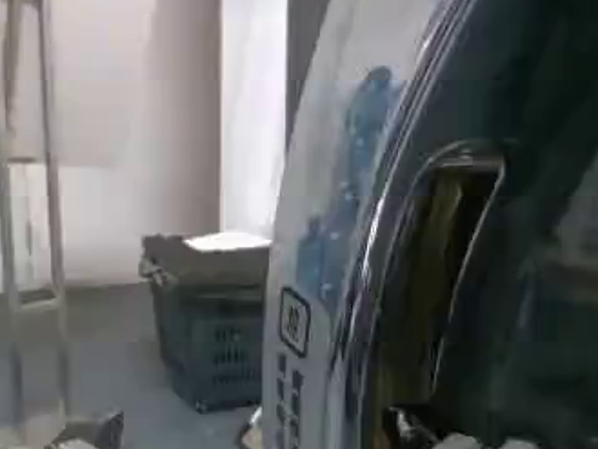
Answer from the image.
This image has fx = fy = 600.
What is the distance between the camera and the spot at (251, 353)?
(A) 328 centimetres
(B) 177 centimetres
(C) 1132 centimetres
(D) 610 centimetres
B
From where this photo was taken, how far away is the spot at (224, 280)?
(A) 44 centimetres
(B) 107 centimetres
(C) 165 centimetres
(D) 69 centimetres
C
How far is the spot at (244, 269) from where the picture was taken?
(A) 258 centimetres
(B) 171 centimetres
B
